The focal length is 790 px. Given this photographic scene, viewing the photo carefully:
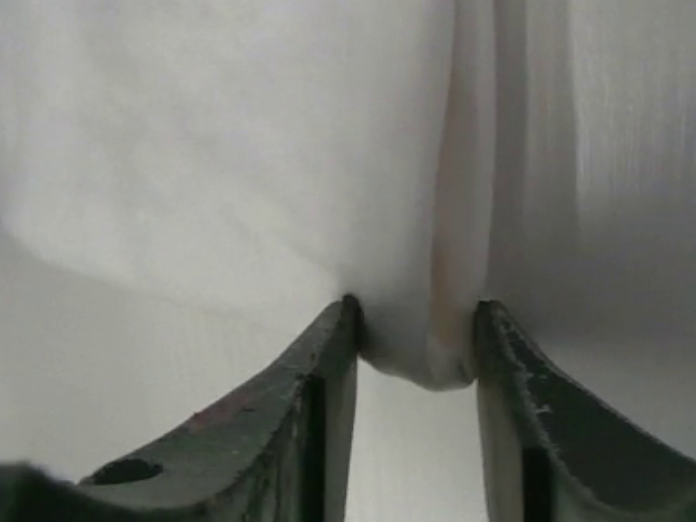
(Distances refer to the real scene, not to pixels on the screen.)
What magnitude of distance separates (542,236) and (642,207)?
0.020m

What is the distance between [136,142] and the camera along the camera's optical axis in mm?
197

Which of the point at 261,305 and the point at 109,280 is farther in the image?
the point at 109,280

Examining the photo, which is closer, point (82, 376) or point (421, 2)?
point (421, 2)

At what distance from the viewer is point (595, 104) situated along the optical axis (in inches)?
4.79

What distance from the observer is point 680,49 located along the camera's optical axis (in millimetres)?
110

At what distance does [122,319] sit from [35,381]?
0.233 ft

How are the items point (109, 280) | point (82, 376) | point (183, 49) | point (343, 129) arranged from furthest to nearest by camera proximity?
point (82, 376) > point (109, 280) > point (183, 49) > point (343, 129)

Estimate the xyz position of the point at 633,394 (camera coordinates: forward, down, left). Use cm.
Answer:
(13.3, 2.3, -5.0)

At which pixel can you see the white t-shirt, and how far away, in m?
(176, 40), 0.175 m

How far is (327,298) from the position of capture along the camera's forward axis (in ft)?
0.537

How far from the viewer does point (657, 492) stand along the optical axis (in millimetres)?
66

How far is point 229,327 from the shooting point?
202 mm

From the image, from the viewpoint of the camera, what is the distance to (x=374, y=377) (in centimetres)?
17.5

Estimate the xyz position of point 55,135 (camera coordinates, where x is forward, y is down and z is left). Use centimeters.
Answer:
(21.3, -3.3, 7.6)

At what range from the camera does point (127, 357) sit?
24.3 centimetres

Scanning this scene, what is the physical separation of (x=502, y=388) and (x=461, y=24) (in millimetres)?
60
